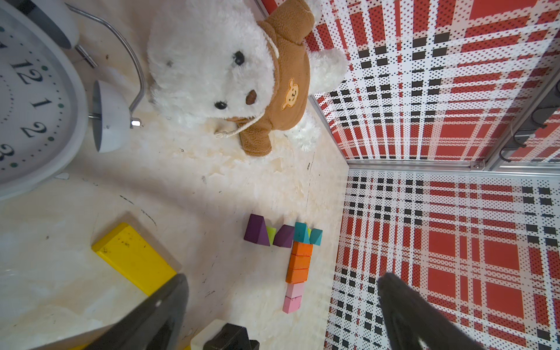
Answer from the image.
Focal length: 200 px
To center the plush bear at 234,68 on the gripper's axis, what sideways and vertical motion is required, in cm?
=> left 4.5 cm, then up 8.7 cm
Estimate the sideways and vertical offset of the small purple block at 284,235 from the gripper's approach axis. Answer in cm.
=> right 0.4 cm, then down 20.2 cm
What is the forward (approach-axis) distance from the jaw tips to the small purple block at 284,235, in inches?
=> 9.7 in
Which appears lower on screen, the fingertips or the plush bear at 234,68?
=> the fingertips
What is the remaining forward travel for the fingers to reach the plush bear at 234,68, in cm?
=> 14.1 cm
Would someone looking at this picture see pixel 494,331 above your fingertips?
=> no
